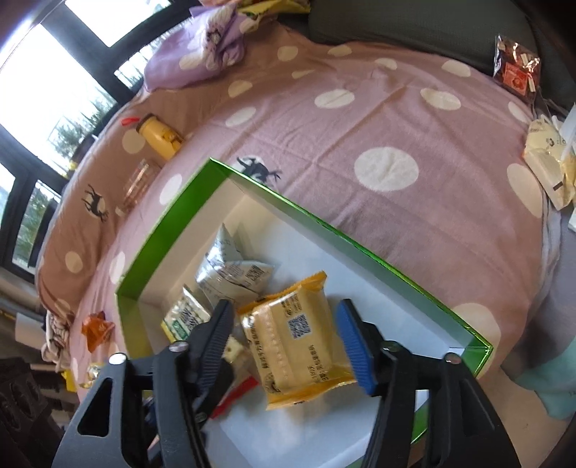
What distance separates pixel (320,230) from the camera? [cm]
13.8
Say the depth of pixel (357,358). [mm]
78
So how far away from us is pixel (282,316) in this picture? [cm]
15.2
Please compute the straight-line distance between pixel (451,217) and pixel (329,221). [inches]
4.7
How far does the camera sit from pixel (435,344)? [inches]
4.9
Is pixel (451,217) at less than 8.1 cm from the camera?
nope
